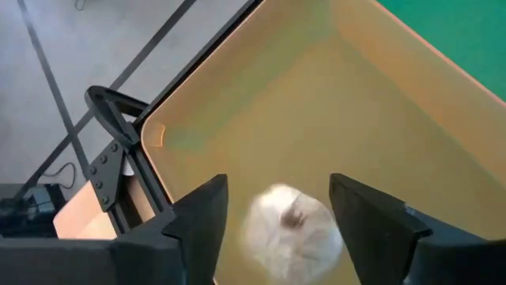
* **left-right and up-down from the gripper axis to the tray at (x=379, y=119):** right 86 mm, up 6 mm
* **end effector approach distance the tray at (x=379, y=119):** 97 mm
